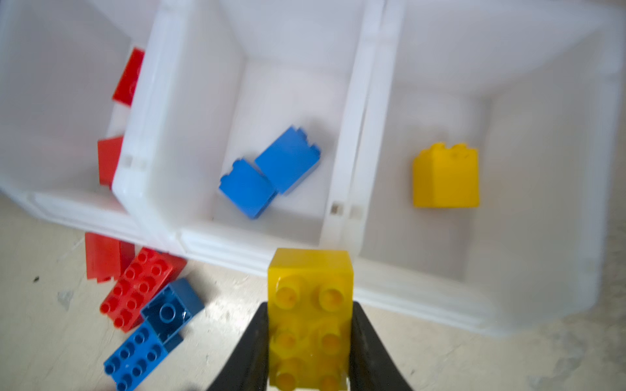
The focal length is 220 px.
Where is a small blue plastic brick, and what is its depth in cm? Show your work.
Pixel: (290, 159)
Edge pixels: (268, 179), (307, 143)
Span in pixels = √((307 - 268)² + (179 - 143)²) = 53 px
Real span ≈ 3.9 cm
Distance = focal length × real span / span in pixels = 220 × 3.9 / 53 = 16.2 cm
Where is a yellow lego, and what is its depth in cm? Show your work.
Pixel: (309, 276)
Edge pixels: (268, 319), (351, 319)
Span in pixels = 351 - 268 = 83 px
Real span ≈ 3.0 cm
Distance = focal length × real span / span in pixels = 220 × 3.0 / 83 = 8.0 cm
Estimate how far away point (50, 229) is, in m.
0.212
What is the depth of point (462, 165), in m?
0.154
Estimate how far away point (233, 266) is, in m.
0.161
